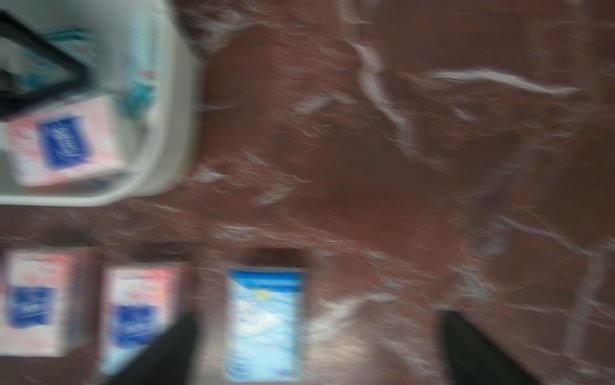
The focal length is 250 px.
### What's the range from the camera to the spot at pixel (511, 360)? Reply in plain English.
The spot at pixel (511, 360) has a depth from the camera of 2.7 inches.

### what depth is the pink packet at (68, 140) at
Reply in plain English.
The camera depth at the pink packet at (68, 140) is 7.3 inches.

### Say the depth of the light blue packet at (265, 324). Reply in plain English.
From where the picture was taken, the light blue packet at (265, 324) is about 7.7 inches away.

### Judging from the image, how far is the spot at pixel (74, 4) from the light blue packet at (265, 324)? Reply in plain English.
The spot at pixel (74, 4) and the light blue packet at (265, 324) sit about 11.3 inches from each other.

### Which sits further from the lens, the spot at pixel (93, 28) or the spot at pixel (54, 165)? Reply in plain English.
When the spot at pixel (54, 165) and the spot at pixel (93, 28) are compared by camera distance, the farther is the spot at pixel (93, 28).

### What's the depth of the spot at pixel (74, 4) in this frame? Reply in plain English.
In this image, the depth of the spot at pixel (74, 4) is roughly 8.3 inches.

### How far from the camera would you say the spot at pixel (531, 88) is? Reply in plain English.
Relative to the camera, the spot at pixel (531, 88) sits at a depth of 8.4 inches.

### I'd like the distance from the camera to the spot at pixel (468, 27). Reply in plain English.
The spot at pixel (468, 27) is at a depth of 8.7 inches.

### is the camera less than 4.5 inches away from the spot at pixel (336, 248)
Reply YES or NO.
NO

